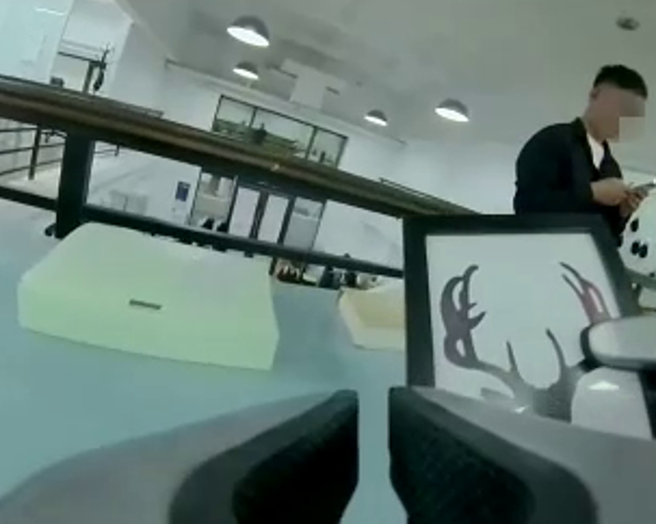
Q1. Which is closest to the camera between the spot at pixel column 130, row 139 and the spot at pixel column 481, row 9?
A1. spot at pixel column 130, row 139

Q2. Checking: how far is the spot at pixel column 425, row 334 from my camera right now? (Unit: inches) A rough figure will do. Leave out the unit.
A2. 7

Q3. Is the spot at pixel column 107, row 243 at less than 8 inches from the camera?
A3. no

Q4. Please determine how far apart the spot at pixel column 109, row 113 and the spot at pixel column 107, row 243 are. (Unit: inches) A rough figure will do. Leave out the unit.
A4. 13

Q5. What's the camera depth reading for the spot at pixel column 109, row 113? (Unit: inches) A rough figure will do. Leave out the unit.
A5. 23

Q6. Estimate the distance from the camera to the spot at pixel column 247, row 271. (Unit: inches) A rough figure will do. Leave out the unit.
A6. 21

Q7. Depth reading at the spot at pixel column 126, row 40? (Unit: inches) A rough figure will do. Leave out the unit.
A7. 137

Q8. What's the as-the-crow-flies distance from the spot at pixel column 130, row 139 to the spot at pixel column 247, row 271? (Unit: inches) A rough figure will do. Leave out the unit.
A8. 16

